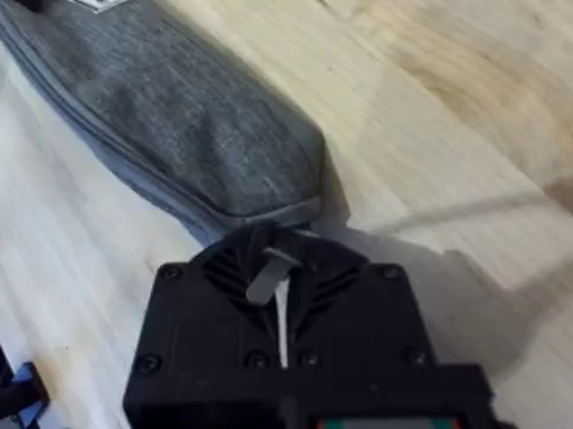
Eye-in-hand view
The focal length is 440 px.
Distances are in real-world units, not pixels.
need distance point (x=234, y=194) to point (x=501, y=64)
=> approximately 13.1 cm
need distance point (x=308, y=131) to point (x=92, y=47)
=> approximately 12.4 cm
need distance point (x=501, y=390) to point (x=185, y=252)
=> approximately 19.8 cm
which one is more distant point (x=92, y=47) or point (x=501, y=390)
=> point (x=92, y=47)
Find the depth of point (x=308, y=131).
=> approximately 23.0 cm
Pick the nearer of point (x=234, y=194) and point (x=185, y=252).
=> point (x=234, y=194)
